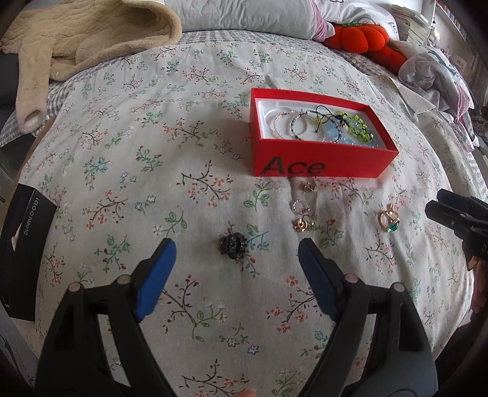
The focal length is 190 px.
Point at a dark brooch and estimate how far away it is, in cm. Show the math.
Location: (232, 244)
Edges: (233, 233), (233, 259)
Apparent size = 259 - 233 = 26 px
Actual size ≈ 2.2 cm
Distance from the camera = focal length * actual size / apparent size = 190 * 2.2 / 26 = 16.1 cm
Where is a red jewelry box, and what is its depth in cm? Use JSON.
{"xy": [275, 157], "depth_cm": 17.5}
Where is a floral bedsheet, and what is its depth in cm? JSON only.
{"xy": [143, 157], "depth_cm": 21.0}
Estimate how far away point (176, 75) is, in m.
0.336
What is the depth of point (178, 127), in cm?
23.6
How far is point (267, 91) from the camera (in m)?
0.201
